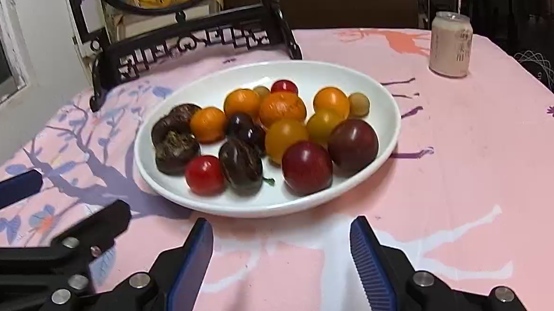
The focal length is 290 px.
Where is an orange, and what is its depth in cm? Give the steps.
Location: (278, 106)
Edge pixels: (259, 112), (304, 104)
Apparent size = √((304 − 259)² + (112 − 104)²) = 46 px
Real size ≈ 4.4 cm
Depth = focal length × real size / apparent size = 290 × 4.4 / 46 = 27.7 cm
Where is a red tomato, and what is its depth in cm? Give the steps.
Location: (204, 178)
Edge pixels: (198, 156), (209, 195)
Apparent size = √((209 − 198)² + (195 − 156)²) = 41 px
Real size ≈ 3.1 cm
Depth = focal length × real size / apparent size = 290 × 3.1 / 41 = 21.9 cm
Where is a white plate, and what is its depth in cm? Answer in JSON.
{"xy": [312, 76], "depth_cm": 35.6}
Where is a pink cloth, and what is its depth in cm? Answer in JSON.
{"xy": [496, 187], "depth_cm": 19.4}
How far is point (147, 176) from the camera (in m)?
0.210
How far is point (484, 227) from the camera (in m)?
0.169
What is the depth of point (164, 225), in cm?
21.8
